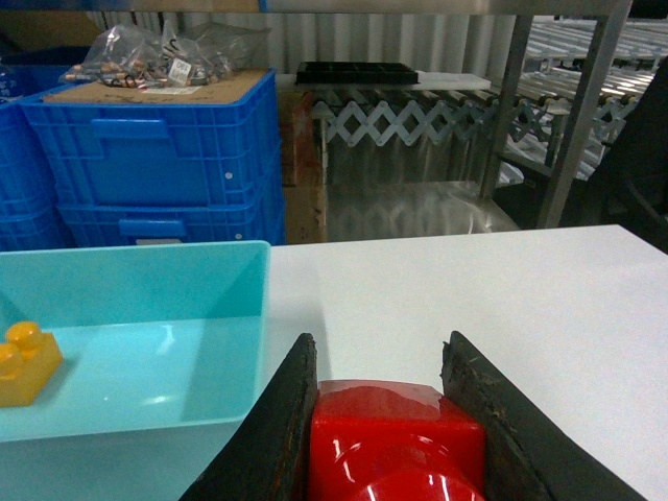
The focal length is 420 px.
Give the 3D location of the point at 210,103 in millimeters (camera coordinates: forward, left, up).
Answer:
(667, 205, 251)

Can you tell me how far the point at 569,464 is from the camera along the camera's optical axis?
0.063m

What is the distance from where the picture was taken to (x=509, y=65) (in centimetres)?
126.5

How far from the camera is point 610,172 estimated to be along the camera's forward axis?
114.6 centimetres

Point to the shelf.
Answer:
(569,115)

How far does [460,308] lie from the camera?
54.6cm

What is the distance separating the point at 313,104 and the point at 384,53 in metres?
0.790

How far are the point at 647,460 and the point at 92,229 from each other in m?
0.786

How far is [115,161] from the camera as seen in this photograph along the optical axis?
2.081 feet

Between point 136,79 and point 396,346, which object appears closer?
point 396,346

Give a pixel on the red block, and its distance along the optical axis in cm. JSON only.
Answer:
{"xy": [397, 444], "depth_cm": 7.1}

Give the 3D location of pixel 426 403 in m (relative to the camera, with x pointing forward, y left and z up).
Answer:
(0.083, -0.017, -0.028)

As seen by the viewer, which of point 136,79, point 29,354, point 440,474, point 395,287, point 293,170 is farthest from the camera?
point 293,170

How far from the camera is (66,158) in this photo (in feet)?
2.073

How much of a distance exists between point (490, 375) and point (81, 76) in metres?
0.905

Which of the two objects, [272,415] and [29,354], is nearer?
[272,415]

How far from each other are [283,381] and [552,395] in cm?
43.5

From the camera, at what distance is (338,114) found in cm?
151.1

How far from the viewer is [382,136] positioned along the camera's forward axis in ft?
5.136
